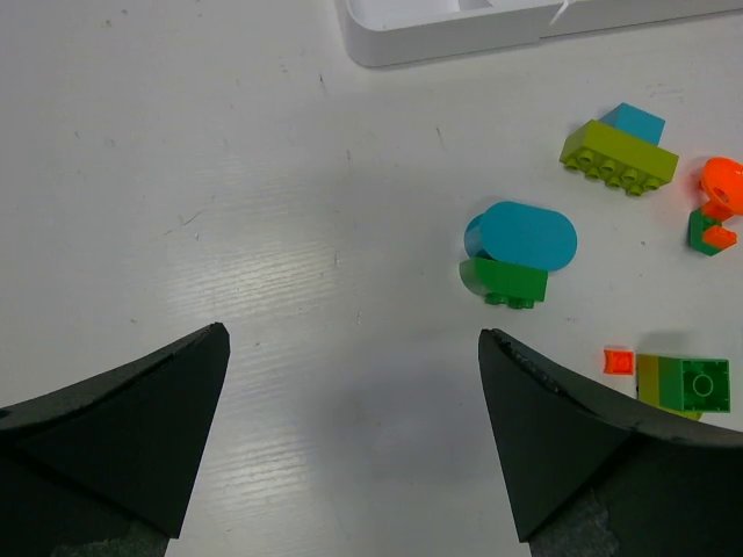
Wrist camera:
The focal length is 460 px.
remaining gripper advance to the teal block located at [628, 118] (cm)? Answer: 18.7 centimeters
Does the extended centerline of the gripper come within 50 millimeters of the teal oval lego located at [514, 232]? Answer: No
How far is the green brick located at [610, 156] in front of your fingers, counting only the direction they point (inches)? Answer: 6.5 inches
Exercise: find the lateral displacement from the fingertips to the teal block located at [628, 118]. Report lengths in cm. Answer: Right: 17.1 centimeters
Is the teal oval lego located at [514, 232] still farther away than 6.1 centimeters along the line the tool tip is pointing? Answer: Yes
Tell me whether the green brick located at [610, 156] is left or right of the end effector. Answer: Right
